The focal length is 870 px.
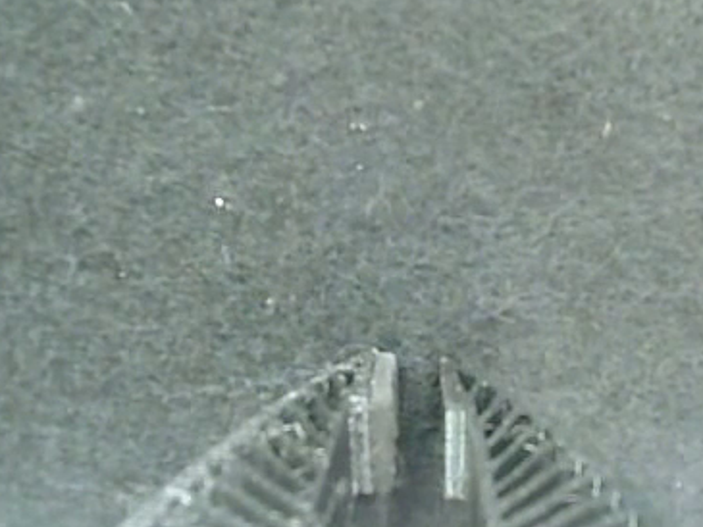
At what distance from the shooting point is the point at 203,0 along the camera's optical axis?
0.355 feet

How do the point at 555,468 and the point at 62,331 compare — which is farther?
the point at 62,331

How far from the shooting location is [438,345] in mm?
122

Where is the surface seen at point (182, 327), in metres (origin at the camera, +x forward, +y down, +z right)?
(0.123, 0.009, -0.023)

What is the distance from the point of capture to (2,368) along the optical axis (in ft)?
0.419

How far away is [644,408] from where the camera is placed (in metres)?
0.123

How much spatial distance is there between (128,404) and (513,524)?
0.060 metres

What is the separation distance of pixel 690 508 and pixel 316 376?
0.194ft

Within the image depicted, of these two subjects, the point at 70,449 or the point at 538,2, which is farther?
the point at 70,449

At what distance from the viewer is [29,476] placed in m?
0.131

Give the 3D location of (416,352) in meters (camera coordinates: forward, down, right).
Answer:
(0.123, 0.013, 0.009)

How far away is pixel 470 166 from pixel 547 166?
11 mm

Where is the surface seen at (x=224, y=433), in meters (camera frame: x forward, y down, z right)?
(0.126, 0.024, -0.018)

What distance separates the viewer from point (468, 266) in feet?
0.392

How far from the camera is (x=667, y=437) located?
124mm

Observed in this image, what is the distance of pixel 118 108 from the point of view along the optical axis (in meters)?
0.112

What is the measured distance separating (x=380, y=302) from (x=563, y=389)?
29mm

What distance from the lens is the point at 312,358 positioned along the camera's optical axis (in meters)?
0.124

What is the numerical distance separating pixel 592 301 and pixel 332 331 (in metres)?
0.037

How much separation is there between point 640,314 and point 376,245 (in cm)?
3.9
